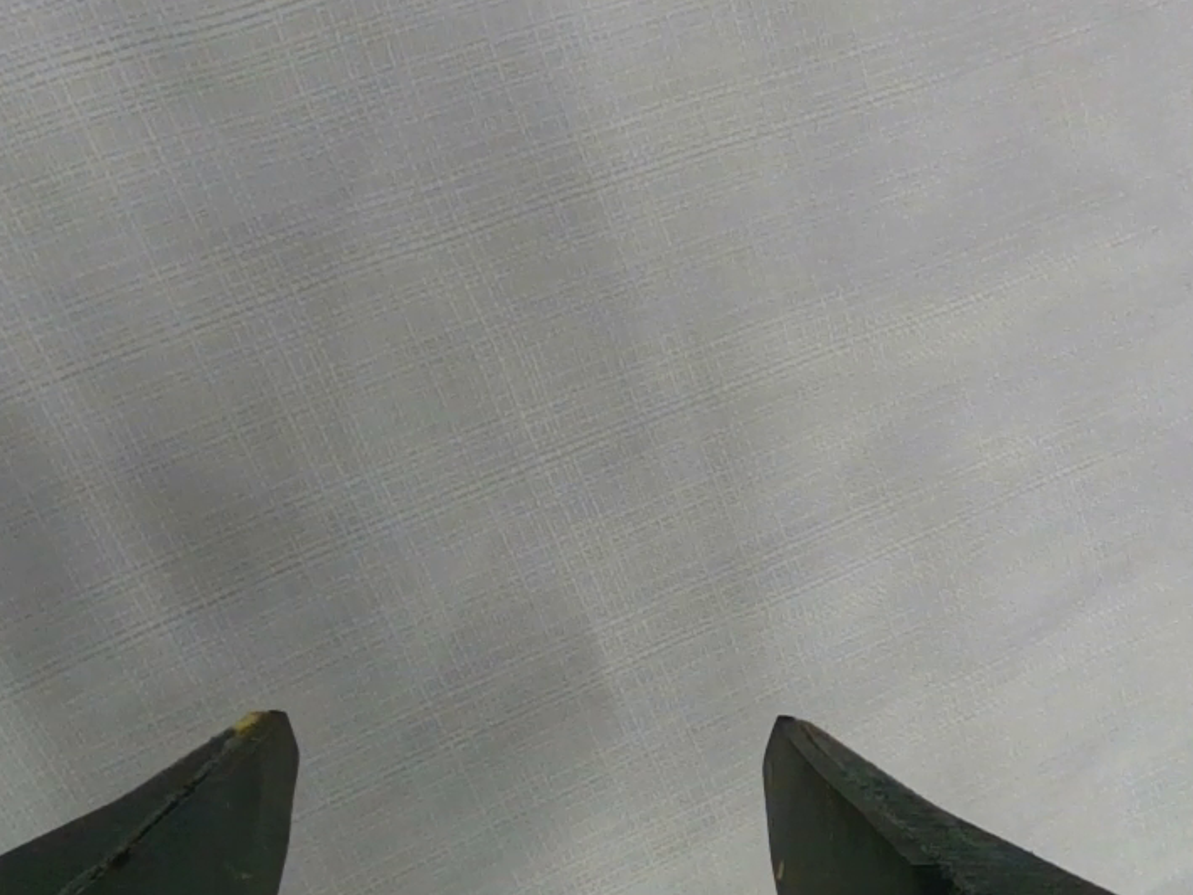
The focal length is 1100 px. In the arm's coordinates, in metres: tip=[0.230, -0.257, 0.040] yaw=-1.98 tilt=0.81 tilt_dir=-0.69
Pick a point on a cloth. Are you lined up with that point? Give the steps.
Cloth: pixel (529, 379)
Going straight down, the gripper lands at: (472, 705)
Offset right in the picture ≈ 0.009 m
Offset up in the picture ≈ 0.053 m
Picture right, in the arm's axes = (cos(yaw), sin(yaw)) = (cos(-1.98), sin(-1.98)) = (-0.398, -0.917)
Picture up, in the arm's axes = (-sin(yaw), cos(yaw)) = (0.917, -0.398)
Move = offset right × picture right + offset up × picture up = 0.009 × (-0.398, -0.917) + 0.053 × (0.917, -0.398) = (0.045, -0.029) m
New position = tip + move = (0.230, -0.257) + (0.045, -0.029) = (0.275, -0.286) m
Distance to move = √(0.045² + (-0.029)²) = 0.054 m
Lined up (within 0.02 m)? 0.054 ≥ 0.02, so no
